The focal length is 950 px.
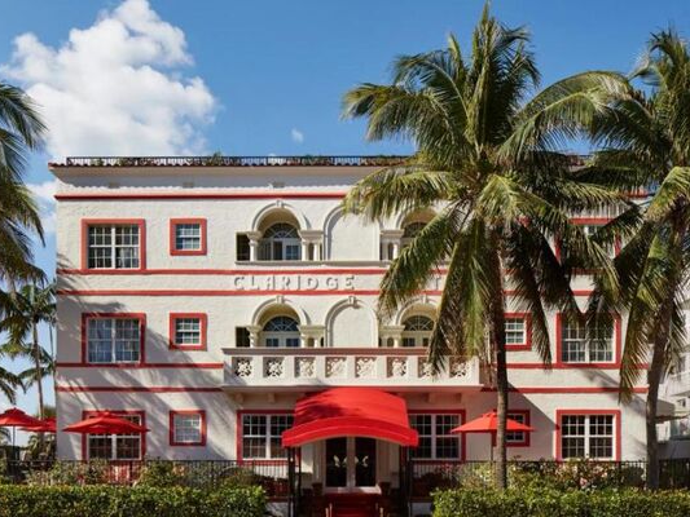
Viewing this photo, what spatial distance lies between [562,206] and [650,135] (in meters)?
2.66

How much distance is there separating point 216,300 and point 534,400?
10.6 meters

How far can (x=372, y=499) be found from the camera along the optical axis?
91.0 ft

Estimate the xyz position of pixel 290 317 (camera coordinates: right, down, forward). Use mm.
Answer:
(-1773, 1921, 30845)

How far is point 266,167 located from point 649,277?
13642 millimetres

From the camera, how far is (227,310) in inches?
1192

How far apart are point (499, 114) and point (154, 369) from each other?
14.3 m

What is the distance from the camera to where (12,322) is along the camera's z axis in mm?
34359

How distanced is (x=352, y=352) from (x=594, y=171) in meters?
9.49

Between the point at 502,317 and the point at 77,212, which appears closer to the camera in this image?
the point at 502,317

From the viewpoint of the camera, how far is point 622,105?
22.5 m

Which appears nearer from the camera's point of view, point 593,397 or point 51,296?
point 593,397

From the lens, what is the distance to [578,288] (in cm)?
3003

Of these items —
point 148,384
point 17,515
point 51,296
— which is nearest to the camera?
point 17,515

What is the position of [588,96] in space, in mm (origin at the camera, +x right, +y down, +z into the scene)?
(5093, -3400, 19737)

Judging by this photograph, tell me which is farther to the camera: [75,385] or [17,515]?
[75,385]

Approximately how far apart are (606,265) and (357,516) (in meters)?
11.1

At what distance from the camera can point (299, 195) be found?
30671 mm

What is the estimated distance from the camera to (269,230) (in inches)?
1240

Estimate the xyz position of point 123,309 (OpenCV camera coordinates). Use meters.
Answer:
(-7.09, 1.64, 30.36)

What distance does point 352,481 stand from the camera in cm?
2862

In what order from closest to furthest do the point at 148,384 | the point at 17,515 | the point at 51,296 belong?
1. the point at 17,515
2. the point at 148,384
3. the point at 51,296

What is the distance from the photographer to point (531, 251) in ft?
73.4
